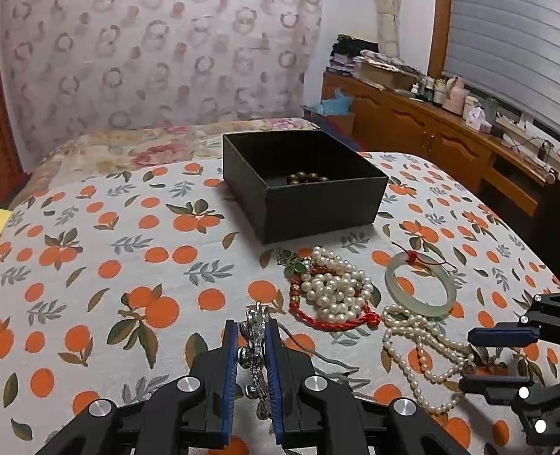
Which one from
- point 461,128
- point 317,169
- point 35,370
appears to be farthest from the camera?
point 461,128

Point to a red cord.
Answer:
(336,325)

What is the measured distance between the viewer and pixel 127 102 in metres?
1.695

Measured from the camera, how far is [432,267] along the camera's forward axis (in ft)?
0.834

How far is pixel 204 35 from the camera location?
1.654 m

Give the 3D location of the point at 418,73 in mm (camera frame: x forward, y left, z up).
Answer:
(1622, -973, 1077)

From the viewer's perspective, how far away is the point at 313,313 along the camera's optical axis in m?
0.198

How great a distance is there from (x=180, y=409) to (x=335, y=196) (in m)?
0.216

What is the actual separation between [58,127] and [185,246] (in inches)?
82.92

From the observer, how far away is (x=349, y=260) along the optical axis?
248 mm

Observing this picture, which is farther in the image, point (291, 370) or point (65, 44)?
point (65, 44)

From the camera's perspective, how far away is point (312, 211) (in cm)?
25.0

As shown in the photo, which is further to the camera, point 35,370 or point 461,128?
point 461,128

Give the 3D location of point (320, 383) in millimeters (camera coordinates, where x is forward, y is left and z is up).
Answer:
(77, -13, -46)

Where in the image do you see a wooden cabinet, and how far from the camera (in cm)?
[440, 135], 135.8 cm

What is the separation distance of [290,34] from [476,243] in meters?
2.147

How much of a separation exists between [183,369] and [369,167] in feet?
0.820

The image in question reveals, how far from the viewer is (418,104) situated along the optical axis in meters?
1.482

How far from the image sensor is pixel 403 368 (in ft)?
0.547

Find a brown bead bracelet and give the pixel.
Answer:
(306, 178)

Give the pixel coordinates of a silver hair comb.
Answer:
[256,346]

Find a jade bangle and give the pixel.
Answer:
(421,285)
